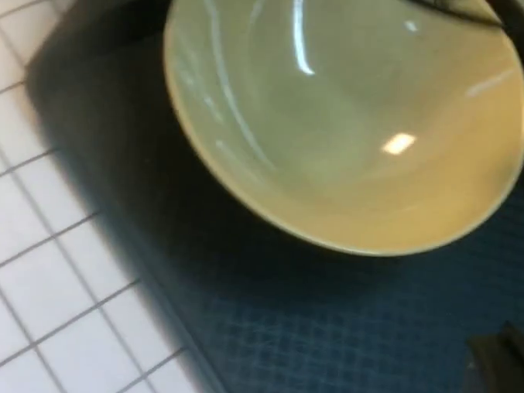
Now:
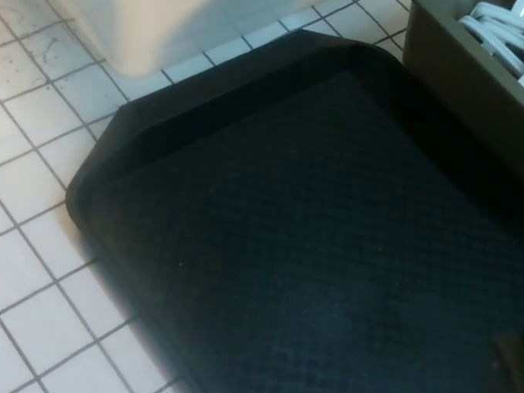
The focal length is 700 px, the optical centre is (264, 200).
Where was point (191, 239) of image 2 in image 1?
[161, 133]
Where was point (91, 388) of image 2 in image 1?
[48, 284]
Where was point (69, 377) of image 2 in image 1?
[24, 271]
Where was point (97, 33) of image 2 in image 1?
out of view
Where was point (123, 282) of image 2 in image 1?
[86, 175]
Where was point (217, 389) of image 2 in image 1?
[182, 292]
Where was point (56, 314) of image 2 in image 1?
[11, 204]
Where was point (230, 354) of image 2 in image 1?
[196, 257]
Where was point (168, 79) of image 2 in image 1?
out of view
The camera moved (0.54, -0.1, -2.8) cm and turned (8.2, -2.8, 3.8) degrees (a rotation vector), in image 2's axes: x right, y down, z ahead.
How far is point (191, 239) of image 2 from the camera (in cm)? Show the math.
In image 1: (161, 133)
Lens distortion: small
Without the rotation = (161, 133) rotated by (-8.2, 2.8, -3.8) degrees = (195, 239)
Parallax in x = 195 - 191 = 4 px, too small to triangulate
Estimated depth ≈ 46.2 cm
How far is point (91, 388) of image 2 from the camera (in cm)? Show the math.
In image 1: (48, 284)
Lens distortion: small
Without the rotation = (48, 284) rotated by (-8.2, 2.8, -3.8) degrees = (89, 400)
Parallax in y = 400 - 388 = 12 px
Pixels from centre = 400 - 200 = 200 px
Depth = (focal length · move down - pixels from centre · move ahead) / parallax = (700 · (-0.1) - 200 · (-2.8)) / 12 = (-70 - (-560)) / 12 = 490 / 12 = 40.8 cm
